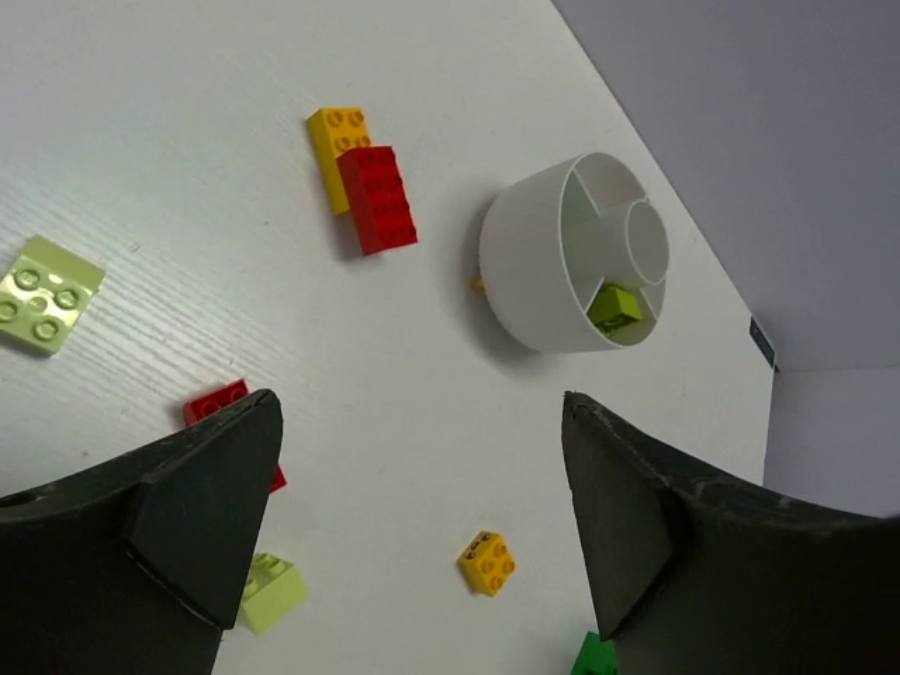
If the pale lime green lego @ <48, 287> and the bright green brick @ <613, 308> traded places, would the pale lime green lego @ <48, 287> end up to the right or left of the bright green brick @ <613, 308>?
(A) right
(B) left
(A) right

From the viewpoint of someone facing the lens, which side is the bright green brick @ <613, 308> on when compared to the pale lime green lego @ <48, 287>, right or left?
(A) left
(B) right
(A) left

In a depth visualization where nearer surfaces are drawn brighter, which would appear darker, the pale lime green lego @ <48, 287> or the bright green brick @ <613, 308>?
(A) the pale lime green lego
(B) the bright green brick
(B) the bright green brick

